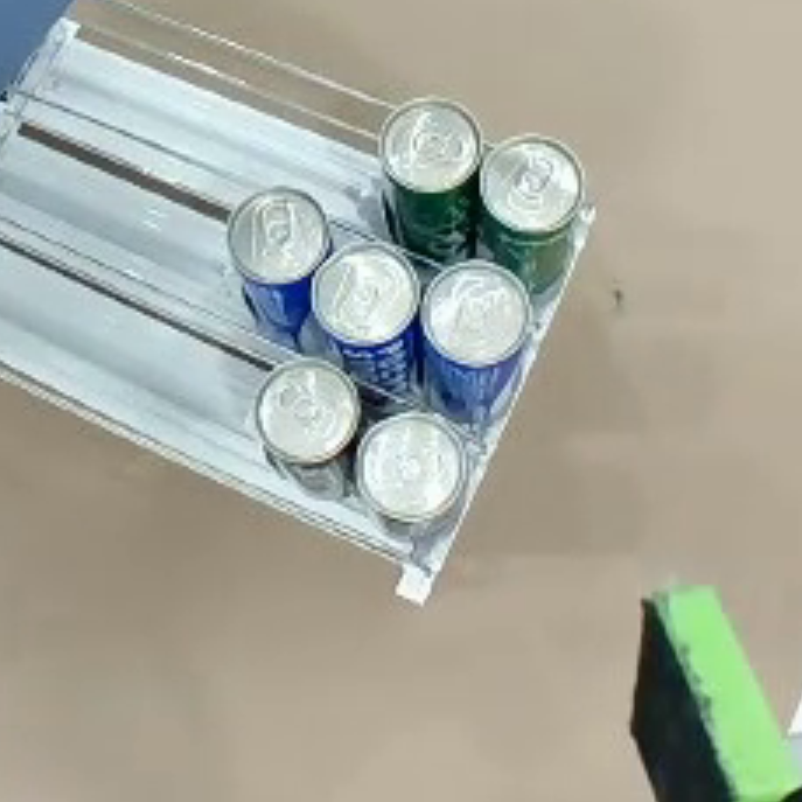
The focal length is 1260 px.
(1) What depth does the camera see the rack at 71,271 at, in m? A rough figure will do. Answer in JSON.
Solution: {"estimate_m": 0.76}
(2) What depth does the camera see the dark slim metal can at 530,176 at, in m? A rough figure will do. Answer in JSON.
Solution: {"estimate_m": 0.61}
(3) What's the dark slim metal can at 530,176's width, in m? A rough figure will do. Answer in JSON.
Solution: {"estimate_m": 0.05}
